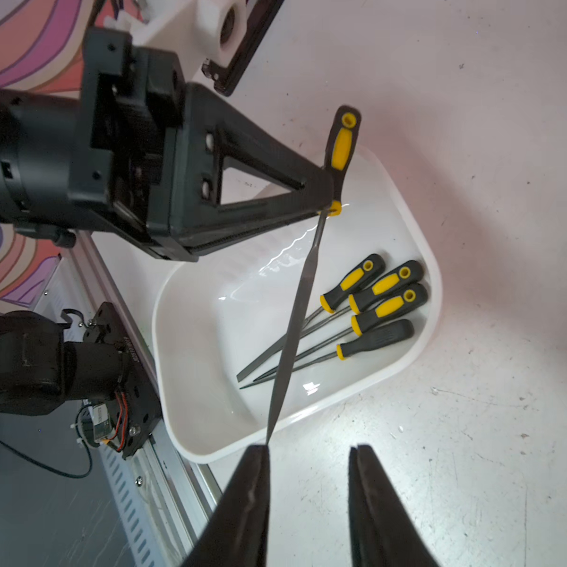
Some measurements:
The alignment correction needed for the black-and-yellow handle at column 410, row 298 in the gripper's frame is 2.8 inches to the right and 1.1 inches down.
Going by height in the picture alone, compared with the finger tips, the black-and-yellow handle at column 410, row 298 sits higher.
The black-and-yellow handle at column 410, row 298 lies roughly 6.6 inches from the fingertips.
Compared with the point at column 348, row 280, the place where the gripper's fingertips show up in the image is lower.
